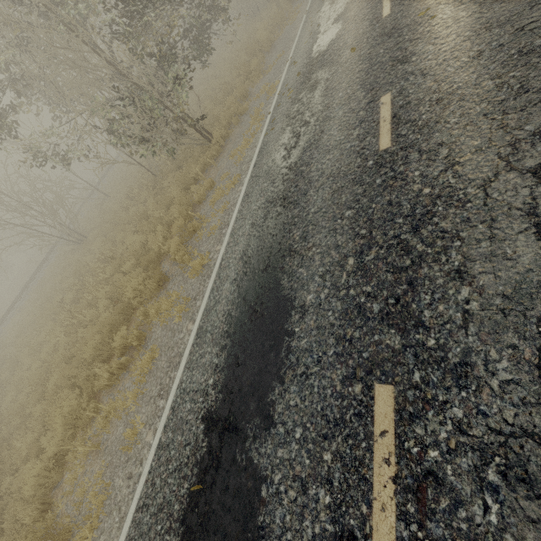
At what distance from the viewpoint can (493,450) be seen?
1.93m

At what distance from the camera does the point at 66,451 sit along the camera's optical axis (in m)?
6.40

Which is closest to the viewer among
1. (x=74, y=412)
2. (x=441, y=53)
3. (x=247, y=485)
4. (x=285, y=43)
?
(x=247, y=485)

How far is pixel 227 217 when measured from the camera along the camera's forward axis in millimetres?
7105

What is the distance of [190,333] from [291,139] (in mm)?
5069

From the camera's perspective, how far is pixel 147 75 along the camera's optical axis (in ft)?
33.3

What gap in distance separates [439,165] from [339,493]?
3785 mm

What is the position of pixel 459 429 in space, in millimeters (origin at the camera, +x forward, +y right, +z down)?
(2096, 1464, 1235)

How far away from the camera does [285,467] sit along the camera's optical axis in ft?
9.12

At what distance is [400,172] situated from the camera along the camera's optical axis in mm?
3783

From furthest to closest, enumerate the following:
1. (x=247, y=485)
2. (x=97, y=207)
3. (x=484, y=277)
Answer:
(x=97, y=207) > (x=247, y=485) > (x=484, y=277)

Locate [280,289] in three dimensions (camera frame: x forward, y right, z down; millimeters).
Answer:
(4152, 149, 292)

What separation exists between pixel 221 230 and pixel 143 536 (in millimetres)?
5673

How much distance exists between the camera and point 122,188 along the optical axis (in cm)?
1961

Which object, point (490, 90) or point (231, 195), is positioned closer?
point (490, 90)

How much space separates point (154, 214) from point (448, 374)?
11.8m

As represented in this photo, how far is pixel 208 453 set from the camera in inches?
138

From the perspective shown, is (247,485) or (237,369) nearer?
(247,485)

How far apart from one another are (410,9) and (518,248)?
6.61 meters

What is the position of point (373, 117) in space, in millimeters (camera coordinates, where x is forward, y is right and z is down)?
(4828, 1833, -2738)

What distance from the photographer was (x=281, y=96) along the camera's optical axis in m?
8.63

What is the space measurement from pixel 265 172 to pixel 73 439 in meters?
7.88

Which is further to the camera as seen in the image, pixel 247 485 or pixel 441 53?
pixel 441 53
